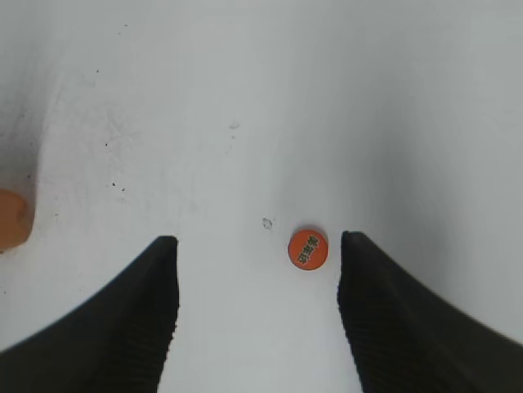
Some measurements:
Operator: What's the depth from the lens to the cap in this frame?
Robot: That's 11.2 inches.
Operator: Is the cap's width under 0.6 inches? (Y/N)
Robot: N
